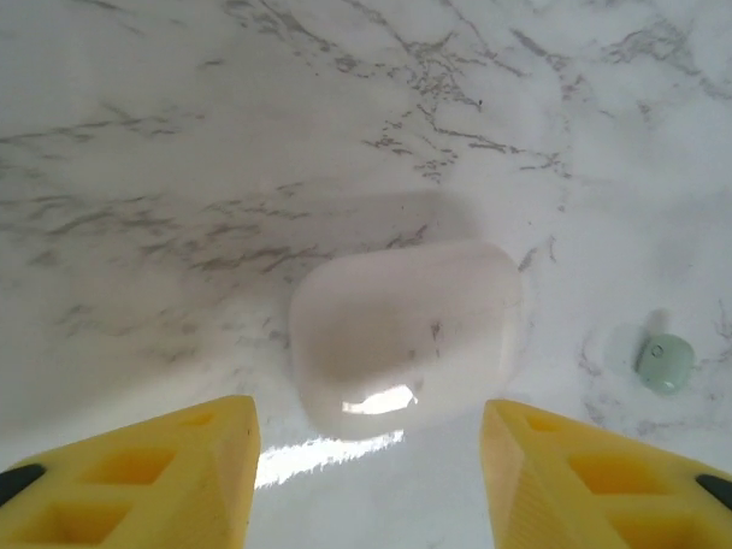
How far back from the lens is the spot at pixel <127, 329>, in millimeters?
97
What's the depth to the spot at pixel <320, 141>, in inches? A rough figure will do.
4
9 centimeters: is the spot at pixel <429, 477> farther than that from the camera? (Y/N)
Y.
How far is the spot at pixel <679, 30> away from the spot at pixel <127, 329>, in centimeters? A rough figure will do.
18
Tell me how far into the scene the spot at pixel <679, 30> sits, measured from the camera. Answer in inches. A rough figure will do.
6
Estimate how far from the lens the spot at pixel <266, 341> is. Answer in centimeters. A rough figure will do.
11
